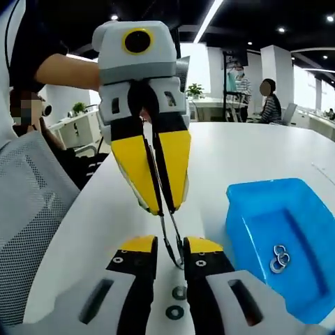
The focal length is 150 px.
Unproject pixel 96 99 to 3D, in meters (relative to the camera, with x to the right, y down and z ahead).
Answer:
(-2.311, -2.215, 4.037)

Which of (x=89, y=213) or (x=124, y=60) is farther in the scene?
(x=89, y=213)

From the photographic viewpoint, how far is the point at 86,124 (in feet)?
9.194

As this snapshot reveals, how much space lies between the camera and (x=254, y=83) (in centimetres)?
338.5

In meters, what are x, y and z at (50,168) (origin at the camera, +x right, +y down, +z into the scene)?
(-0.216, 0.001, 0.210)

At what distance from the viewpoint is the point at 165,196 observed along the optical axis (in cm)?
8.0

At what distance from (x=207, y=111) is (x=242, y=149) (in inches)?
107.86

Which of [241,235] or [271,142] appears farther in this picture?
[271,142]

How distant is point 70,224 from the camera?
17.5 cm

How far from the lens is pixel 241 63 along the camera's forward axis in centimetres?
125.3

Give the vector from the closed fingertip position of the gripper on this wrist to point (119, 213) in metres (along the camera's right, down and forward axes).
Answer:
(-0.077, 0.002, 0.073)

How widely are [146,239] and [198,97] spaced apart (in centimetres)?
323.0

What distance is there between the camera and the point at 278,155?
0.315 m

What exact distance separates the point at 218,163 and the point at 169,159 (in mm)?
248

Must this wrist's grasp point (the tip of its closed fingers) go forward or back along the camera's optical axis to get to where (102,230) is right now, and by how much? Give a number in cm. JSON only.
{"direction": "forward", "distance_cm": 4.6}

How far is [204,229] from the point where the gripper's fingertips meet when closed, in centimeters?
5.5

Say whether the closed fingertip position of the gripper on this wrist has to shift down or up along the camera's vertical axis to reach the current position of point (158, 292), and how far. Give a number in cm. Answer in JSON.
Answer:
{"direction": "down", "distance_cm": 5.0}

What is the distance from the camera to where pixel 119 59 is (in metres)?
0.104

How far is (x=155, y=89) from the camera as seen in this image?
12.2 cm

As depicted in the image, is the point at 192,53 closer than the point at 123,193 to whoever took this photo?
No

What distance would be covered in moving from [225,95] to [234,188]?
1.821m

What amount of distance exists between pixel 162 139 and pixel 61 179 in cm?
24.1

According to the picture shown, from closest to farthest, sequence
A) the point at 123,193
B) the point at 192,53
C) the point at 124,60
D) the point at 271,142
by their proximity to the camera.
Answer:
the point at 124,60 → the point at 123,193 → the point at 271,142 → the point at 192,53

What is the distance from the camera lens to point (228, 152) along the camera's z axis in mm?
350

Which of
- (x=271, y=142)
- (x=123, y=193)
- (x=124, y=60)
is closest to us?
(x=124, y=60)

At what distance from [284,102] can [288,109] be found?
2.209 m

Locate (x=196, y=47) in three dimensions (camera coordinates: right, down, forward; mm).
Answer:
(807, -3501, 3189)
